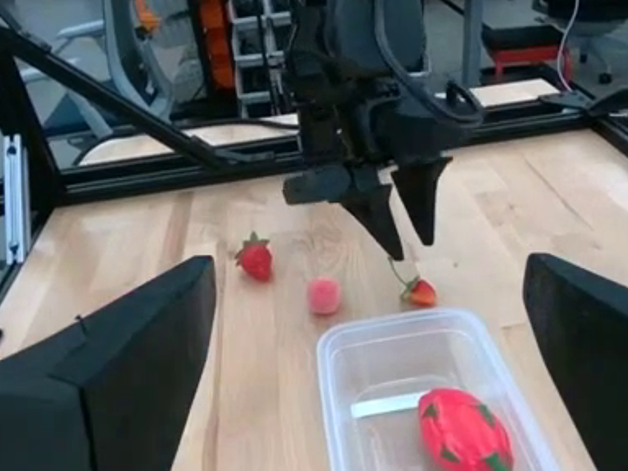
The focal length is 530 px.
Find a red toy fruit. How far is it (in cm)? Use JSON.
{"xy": [463, 430], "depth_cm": 31.5}
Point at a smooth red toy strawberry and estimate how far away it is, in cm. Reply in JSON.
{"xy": [255, 255], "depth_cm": 51.3}
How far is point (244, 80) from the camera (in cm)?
251.2
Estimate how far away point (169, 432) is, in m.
0.08
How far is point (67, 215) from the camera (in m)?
0.66
